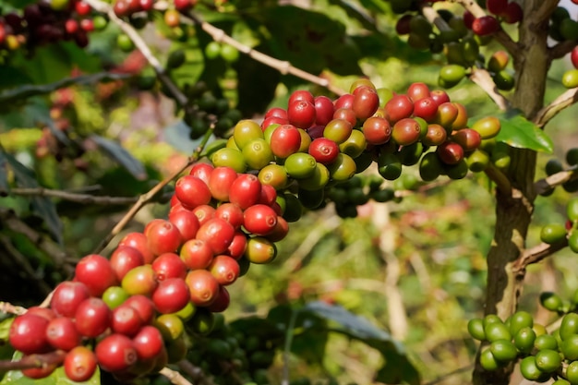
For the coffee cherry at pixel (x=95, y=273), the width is 1.4 centimeters.
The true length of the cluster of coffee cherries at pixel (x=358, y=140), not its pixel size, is 12.0 centimeters.
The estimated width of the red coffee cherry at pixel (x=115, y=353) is 1.3 centimeters.
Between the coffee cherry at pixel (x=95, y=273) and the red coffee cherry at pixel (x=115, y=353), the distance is 3.2 centimeters.
